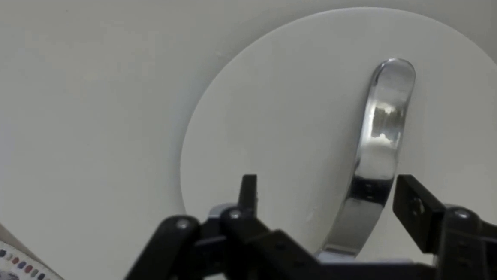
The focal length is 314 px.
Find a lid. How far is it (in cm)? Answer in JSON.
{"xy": [282, 107], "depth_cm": 17.9}
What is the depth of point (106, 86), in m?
0.185
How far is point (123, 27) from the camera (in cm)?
17.2
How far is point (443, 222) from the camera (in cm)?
11.2
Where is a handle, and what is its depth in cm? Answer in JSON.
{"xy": [379, 150], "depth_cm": 17.2}
